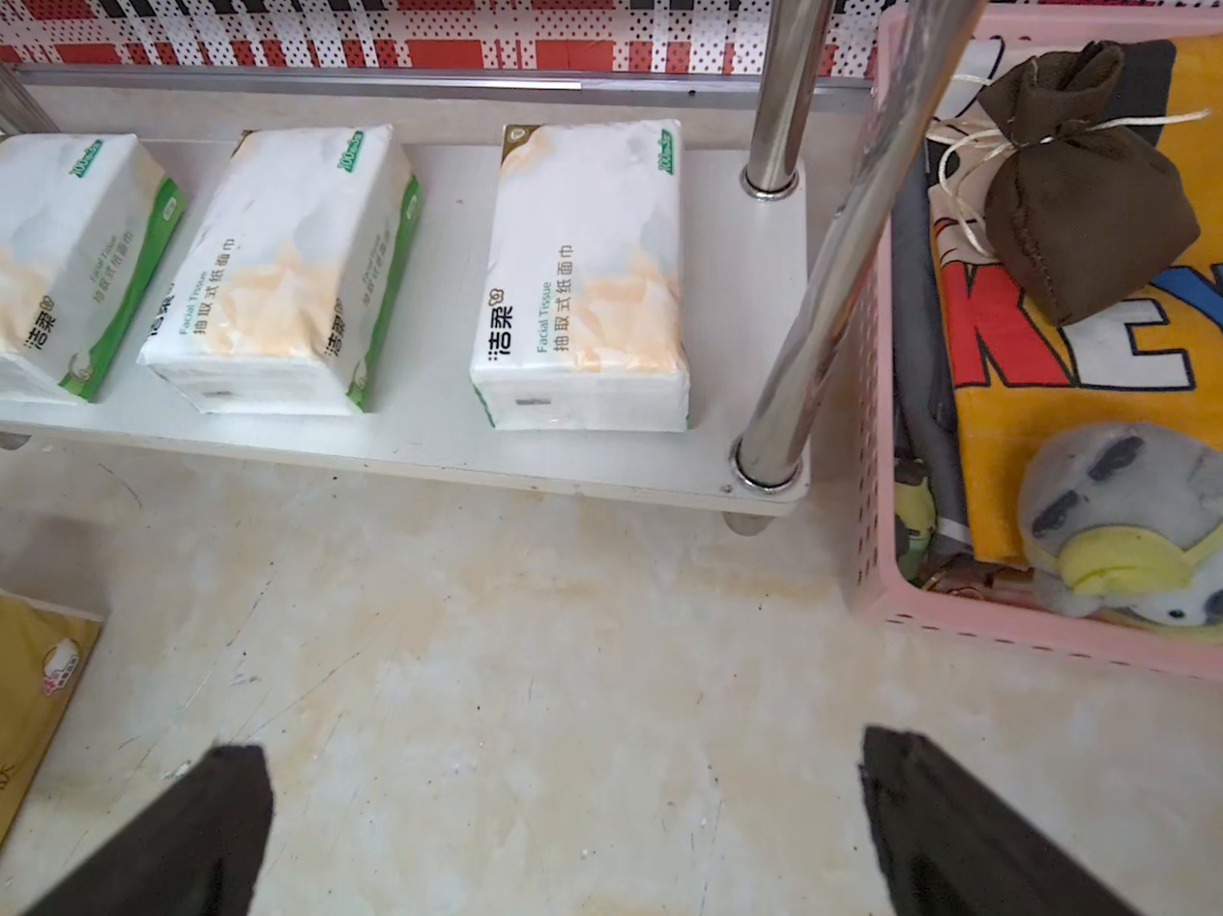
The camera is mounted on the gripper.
The way the brown pouch at column 1084, row 195 must go, vertically in the frame, to land at the grey plush at column 1143, row 513 is down.
To bring the grey plush at column 1143, row 513 to the horizontal middle of the image, push it to the left.
